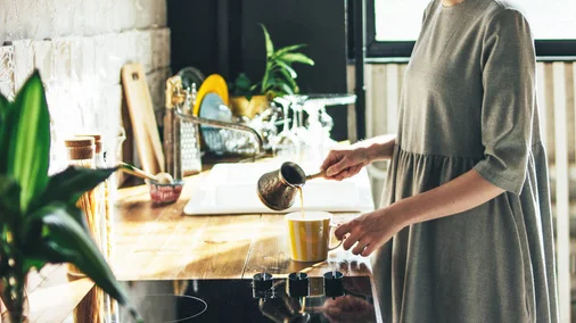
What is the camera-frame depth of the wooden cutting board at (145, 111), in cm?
224.2
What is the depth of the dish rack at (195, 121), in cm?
211.1
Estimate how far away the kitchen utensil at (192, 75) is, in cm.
268.8
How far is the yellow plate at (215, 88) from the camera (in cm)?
252.7
